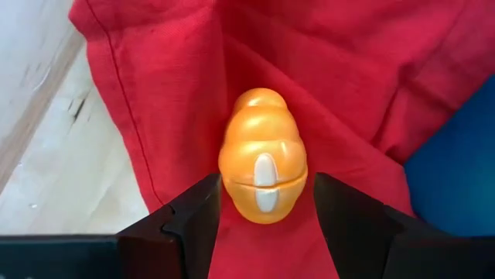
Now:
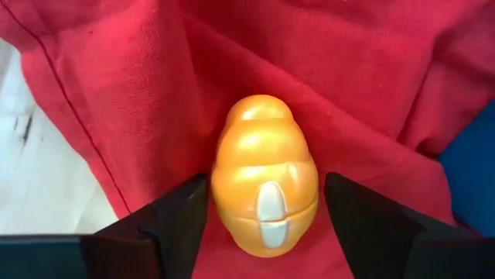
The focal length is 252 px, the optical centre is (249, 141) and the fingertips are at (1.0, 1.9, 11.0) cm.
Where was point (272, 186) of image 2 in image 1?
[266, 157]
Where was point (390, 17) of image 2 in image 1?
[368, 48]
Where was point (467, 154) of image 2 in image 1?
[424, 162]
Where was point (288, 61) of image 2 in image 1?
[292, 71]
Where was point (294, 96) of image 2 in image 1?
[295, 98]
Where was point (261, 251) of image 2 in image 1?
[256, 216]
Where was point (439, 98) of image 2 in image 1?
[405, 115]
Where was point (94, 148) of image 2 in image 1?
[133, 124]
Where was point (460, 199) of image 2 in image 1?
[418, 198]
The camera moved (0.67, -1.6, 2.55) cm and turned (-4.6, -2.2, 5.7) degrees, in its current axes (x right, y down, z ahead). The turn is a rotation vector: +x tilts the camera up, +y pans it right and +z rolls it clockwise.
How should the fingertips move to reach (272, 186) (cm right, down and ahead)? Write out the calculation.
In image 1: (266, 157)
Lens distortion: small
Corrected for the turn = (266, 157) rotated by (4.6, 2.2, -5.7) degrees = (276, 135)
Disparity in y = 135 - 186 = -51 px
Pixels from centre = 135 - 141 = -6 px
Depth = (focal length * move down - pixels from centre * move ahead) / disparity = (252 * (-1.6) - (-6) * 2.55) / (-51) = (-403.2 - (-15.3)) / (-51) = -387.9 / (-51) = 7.6 cm
Right of the camera = (x - centre x) * depth / focal length = (272 - 249) * 7.6 / 252 = 0.7 cm
Down from the camera = (y - centre y) * depth / focal length = (186 - 141) * 7.6 / 252 = 1.4 cm
Offset = (right, down, depth) - fingertips = (0.7, 1.4, 7.6) - (1.0, 1.9, 11.0) = (-0.3, -0.5, -3.4) cm
Between the fingers? maybe
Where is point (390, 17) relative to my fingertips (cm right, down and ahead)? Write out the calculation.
In image 1: (368, 48)
Lens distortion: small
Corrected for the turn = (368, 48) rotated by (4.6, 2.2, -5.7) degrees = (373, 10)
Disparity in x = 373 - 390 = -17 px
Pixels from centre = 373 - 249 = 124 px
Depth = (focal length * move right - pixels from centre * move ahead) / disparity = (252 * 0.67 - 124 * 2.55) / (-17) = (168.84 - 316.2) / (-17) = -147.36 / (-17) = 8.7 cm
Right of the camera = (x - centre x) * depth / focal length = (390 - 249) * 8.7 / 252 = 4.9 cm
Down from the camera = (y - centre y) * depth / focal length = (17 - 141) * 8.7 / 252 = -4.3 cm
Offset = (right, down, depth) - fingertips = (4.9, -4.3, 8.7) - (1.0, 1.9, 11.0) = (3.9, -6.2, -2.3) cm
Between the fingers? no
